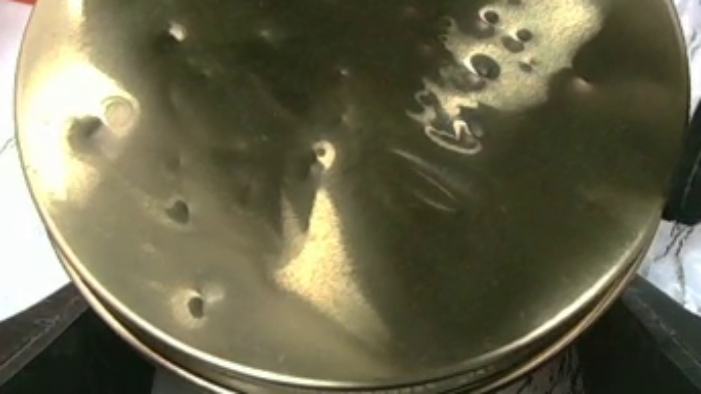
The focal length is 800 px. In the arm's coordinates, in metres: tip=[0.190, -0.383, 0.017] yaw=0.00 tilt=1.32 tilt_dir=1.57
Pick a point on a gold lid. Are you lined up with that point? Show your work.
Gold lid: pixel (354, 74)
Going straight down, the gripper lands at: (378, 267)
Offset right in the picture ≈ 0.000 m
Offset up in the picture ≈ 0.003 m
Picture right, in the arm's axes = (cos(yaw), sin(yaw)) = (cos(0.00), sin(0.00)) = (1.000, 0.000)
Picture up, in the arm's axes = (-sin(yaw), cos(yaw)) = (0.000, 1.000)
Move = offset right × picture right + offset up × picture up = 0.000 × (1.000, 0.000) + 0.003 × (0.000, 1.000) = (0.000, 0.003) m
Goal = tip + move = (0.190, -0.383) + (0.000, 0.003) = (0.190, -0.380) m
Distance to move = √(0.000² + 0.003²) = 0.003 m
Lined up (within 0.02 m)? 0.003 < 0.02, so yes
